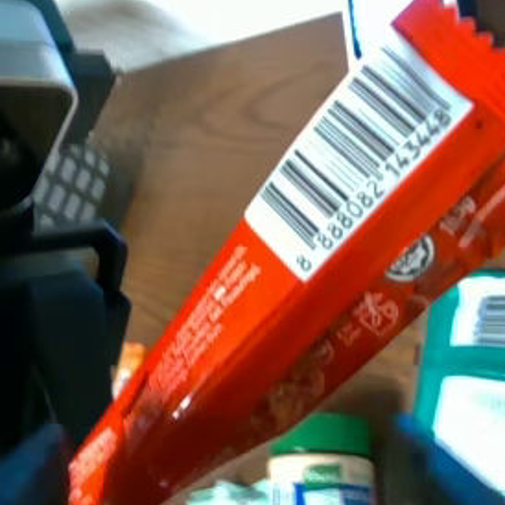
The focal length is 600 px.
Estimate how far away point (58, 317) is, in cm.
14.8
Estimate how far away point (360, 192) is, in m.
0.078
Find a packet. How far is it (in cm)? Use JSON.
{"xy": [432, 107], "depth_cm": 7.4}
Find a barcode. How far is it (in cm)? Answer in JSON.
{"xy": [502, 316], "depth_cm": 36.7}
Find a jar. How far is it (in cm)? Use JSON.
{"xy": [321, 456], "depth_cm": 36.3}
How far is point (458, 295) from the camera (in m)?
0.396
